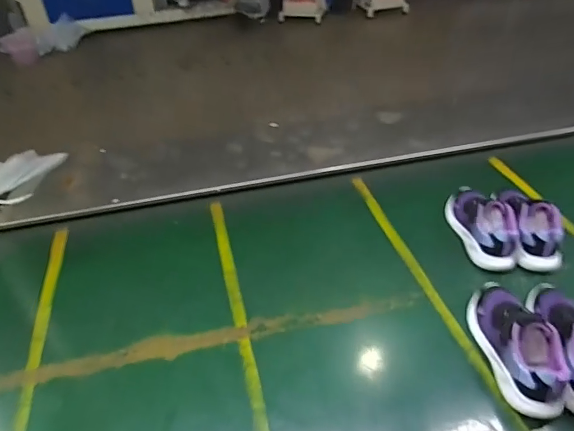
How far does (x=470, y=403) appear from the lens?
25.65 inches

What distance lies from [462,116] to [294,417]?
1.140m

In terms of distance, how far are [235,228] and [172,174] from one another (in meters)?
0.235

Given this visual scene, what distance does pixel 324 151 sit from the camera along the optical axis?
110.0 centimetres

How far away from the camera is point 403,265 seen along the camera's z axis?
82.8 centimetres

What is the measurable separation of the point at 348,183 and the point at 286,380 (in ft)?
1.623

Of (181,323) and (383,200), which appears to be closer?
(181,323)

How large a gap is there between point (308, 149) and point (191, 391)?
67.1cm

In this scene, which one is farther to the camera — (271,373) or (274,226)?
(274,226)

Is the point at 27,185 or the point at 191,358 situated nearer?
the point at 191,358

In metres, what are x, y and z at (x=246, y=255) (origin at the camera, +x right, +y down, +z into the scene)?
(-0.083, 0.082, 0.883)

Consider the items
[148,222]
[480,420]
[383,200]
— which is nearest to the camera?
[480,420]

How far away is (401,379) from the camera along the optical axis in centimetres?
67.7

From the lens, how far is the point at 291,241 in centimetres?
90.1

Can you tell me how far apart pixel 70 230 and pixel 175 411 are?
0.484m

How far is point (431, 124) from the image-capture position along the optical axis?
143.0 cm

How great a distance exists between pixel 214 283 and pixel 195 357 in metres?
0.194

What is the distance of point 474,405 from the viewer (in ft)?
2.130

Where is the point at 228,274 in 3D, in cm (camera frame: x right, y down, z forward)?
(-11.3, 11.3, 83.6)

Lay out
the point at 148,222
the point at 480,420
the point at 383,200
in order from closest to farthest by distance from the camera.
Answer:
the point at 480,420 → the point at 148,222 → the point at 383,200

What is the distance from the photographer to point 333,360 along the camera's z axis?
703mm

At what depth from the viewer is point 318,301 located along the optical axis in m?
0.818

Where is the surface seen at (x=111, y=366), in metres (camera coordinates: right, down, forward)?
(-0.280, 0.240, 0.675)
